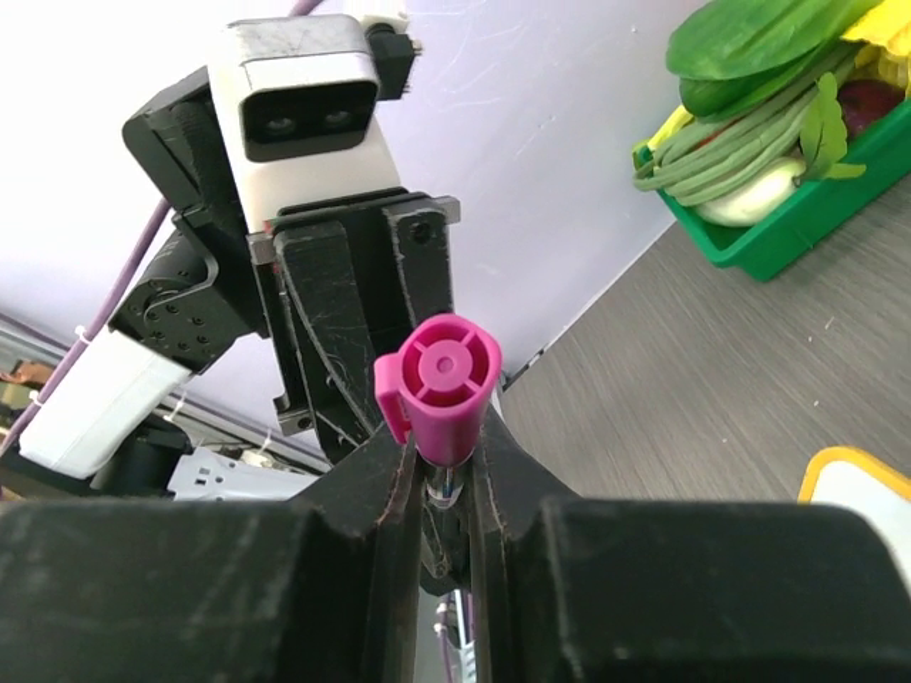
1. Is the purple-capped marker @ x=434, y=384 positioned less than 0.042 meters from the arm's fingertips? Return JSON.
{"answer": false}
